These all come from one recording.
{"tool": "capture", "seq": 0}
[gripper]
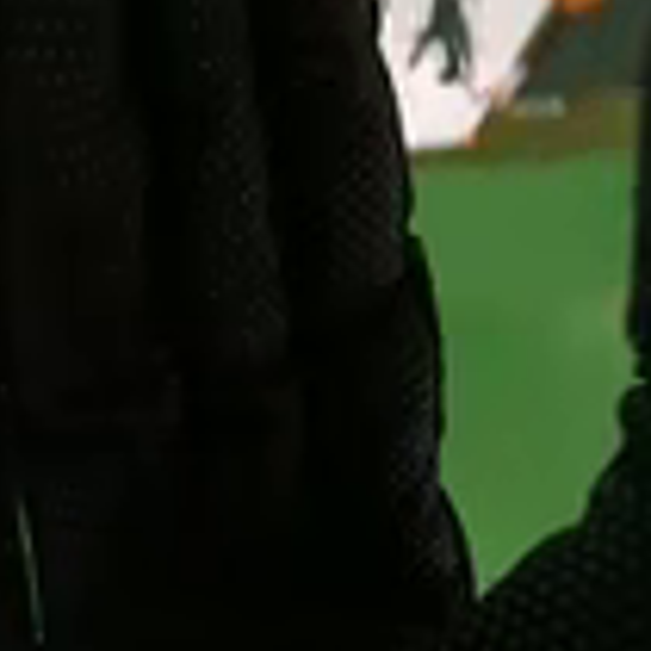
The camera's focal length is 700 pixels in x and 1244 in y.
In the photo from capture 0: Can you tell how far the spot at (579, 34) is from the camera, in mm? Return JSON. {"estimate_mm": 318}
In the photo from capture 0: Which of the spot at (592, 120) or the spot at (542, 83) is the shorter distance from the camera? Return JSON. {"estimate": "spot at (542, 83)"}
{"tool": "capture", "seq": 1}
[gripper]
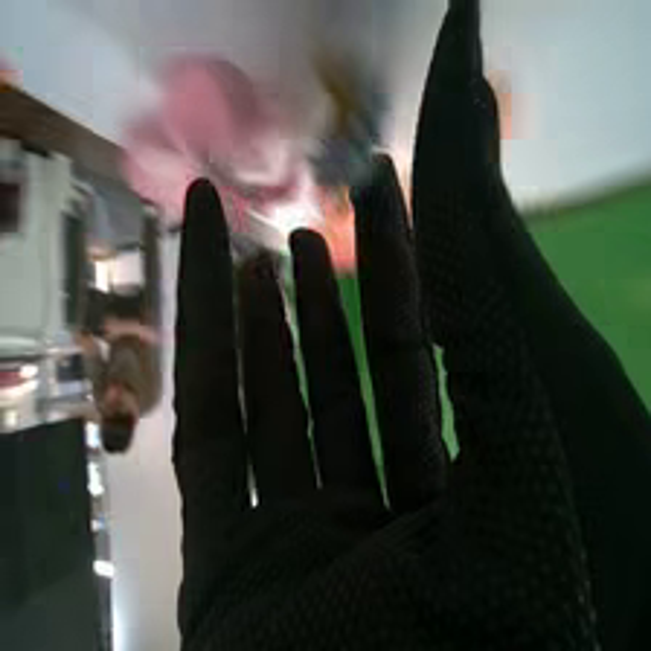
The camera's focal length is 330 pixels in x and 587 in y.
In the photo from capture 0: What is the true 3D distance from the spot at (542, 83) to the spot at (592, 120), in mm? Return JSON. {"estimate_mm": 75}
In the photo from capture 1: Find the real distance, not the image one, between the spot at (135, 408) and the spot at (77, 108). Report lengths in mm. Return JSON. {"estimate_mm": 2249}
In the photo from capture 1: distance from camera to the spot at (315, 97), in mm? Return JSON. {"estimate_mm": 135}
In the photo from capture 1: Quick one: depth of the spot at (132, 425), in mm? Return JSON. {"estimate_mm": 2086}
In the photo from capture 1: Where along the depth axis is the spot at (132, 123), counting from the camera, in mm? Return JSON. {"estimate_mm": 140}
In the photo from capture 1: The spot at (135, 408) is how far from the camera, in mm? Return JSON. {"estimate_mm": 2053}
